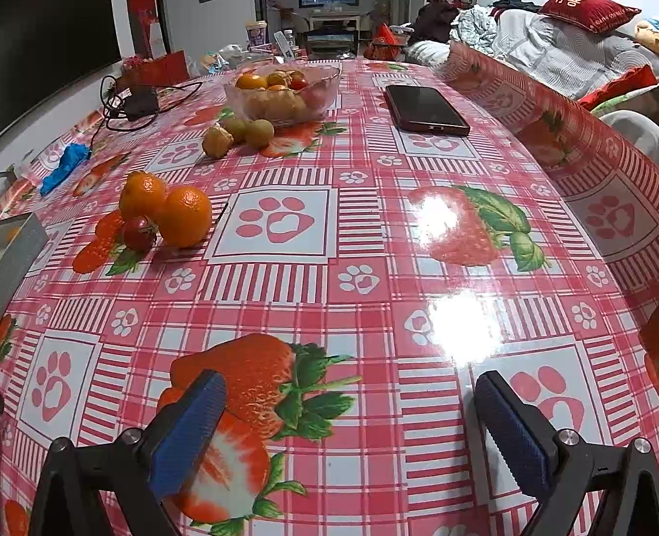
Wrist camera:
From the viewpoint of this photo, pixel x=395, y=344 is 12 cm away.
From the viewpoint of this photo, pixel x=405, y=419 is 10 cm away.
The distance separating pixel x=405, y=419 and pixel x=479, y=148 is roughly 25 cm.
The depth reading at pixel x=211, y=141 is 23 cm.
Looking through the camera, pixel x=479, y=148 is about 24 cm away.
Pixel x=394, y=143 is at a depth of 25 cm.
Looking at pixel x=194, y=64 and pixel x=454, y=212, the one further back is pixel x=194, y=64.
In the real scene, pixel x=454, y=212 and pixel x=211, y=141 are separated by 20 cm, point to point.
